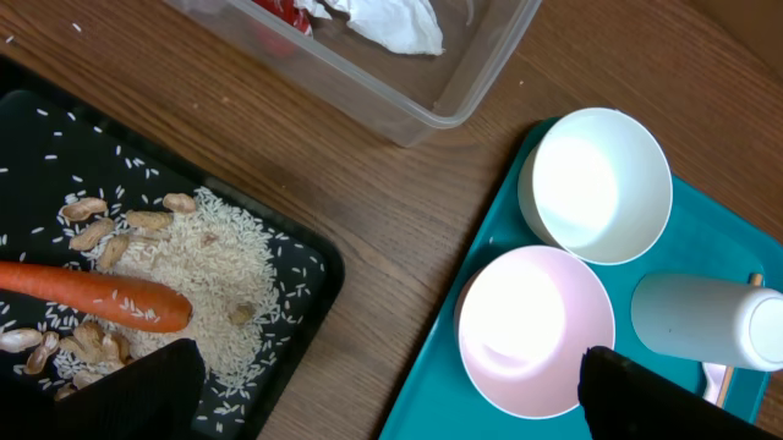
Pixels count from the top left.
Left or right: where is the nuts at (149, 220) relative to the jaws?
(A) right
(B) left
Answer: B
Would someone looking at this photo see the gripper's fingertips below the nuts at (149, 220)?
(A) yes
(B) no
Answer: A
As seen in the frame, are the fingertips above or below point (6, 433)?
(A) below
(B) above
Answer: B
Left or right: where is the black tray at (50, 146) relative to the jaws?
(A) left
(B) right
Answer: A
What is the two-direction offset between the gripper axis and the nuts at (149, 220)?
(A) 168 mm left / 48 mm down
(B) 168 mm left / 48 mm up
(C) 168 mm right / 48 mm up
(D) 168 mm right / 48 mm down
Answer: A
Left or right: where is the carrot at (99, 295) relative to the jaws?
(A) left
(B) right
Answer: A
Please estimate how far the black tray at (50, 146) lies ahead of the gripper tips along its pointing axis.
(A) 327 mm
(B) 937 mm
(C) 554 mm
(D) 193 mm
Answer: D
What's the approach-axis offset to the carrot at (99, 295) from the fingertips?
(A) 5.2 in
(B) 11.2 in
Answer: A
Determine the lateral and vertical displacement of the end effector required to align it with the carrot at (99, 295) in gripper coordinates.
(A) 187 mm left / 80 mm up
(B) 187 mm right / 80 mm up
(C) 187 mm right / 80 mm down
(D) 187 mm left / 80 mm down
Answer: D
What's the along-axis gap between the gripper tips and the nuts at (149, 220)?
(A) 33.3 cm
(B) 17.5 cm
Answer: B
